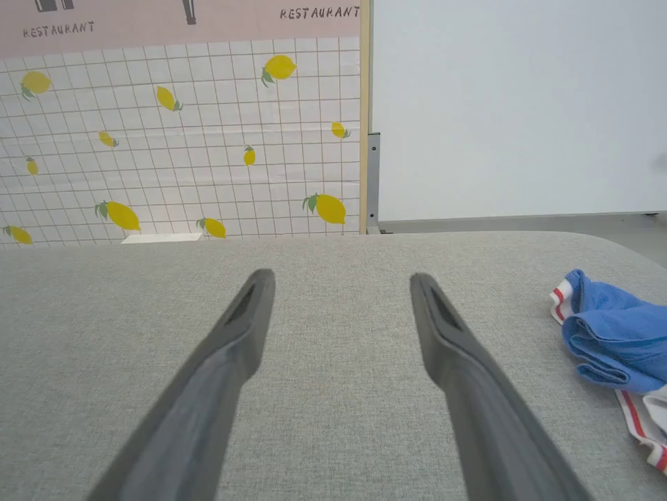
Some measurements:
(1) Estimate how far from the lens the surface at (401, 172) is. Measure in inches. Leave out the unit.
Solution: 40.7
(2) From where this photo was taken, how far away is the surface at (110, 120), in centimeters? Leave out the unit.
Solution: 78.7
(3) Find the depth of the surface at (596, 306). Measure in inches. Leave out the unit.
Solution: 10.9
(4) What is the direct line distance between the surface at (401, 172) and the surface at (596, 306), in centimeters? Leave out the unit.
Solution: 80.7
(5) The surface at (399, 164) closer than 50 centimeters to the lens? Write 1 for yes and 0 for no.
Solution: 0
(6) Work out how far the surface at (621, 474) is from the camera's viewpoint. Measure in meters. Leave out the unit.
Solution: 0.185
